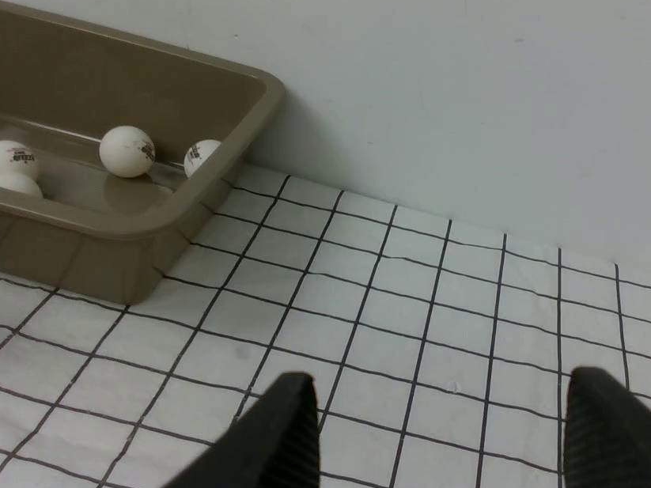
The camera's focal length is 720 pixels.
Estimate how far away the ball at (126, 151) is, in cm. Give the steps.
True span ≈ 3.9 cm
Edge pixels: (126, 126), (126, 177)
Apparent span = 177 - 126 = 51 px
Distance from the camera = focal length * true span / apparent span = 720 * 3.9 / 51 = 55.1 cm
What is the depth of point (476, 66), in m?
0.527
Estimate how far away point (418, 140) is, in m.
0.573
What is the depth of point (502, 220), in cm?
60.2
